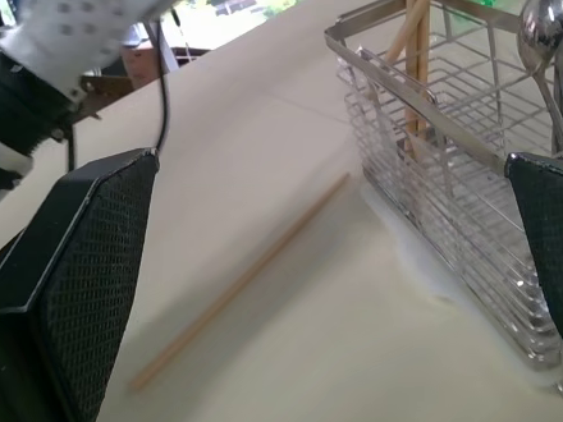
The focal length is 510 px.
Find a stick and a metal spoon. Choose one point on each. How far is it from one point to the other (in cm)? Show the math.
Stick: at (166, 356), depth ~ 32.8 cm
Metal spoon: at (550, 9), depth ~ 22.5 cm
Offset in the image plane ~ 27.7 cm
Depth offset = 32.8 - 22.5 = 10.3 cm
Total distance = sqrt(offset in the image plane**2 + depth offset**2) = sqrt(27.7**2 + 10.3**2) = 29.6 cm
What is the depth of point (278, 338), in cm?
31.6
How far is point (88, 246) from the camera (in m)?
0.068
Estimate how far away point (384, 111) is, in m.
0.313
